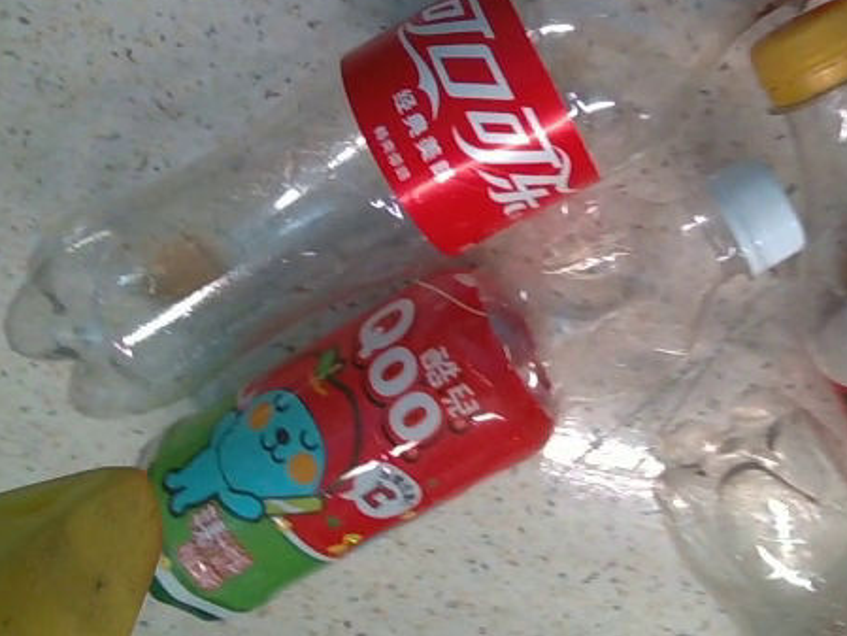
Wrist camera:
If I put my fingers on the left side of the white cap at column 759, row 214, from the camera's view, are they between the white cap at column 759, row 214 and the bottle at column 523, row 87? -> Yes.
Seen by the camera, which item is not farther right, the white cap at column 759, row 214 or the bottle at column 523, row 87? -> The bottle.
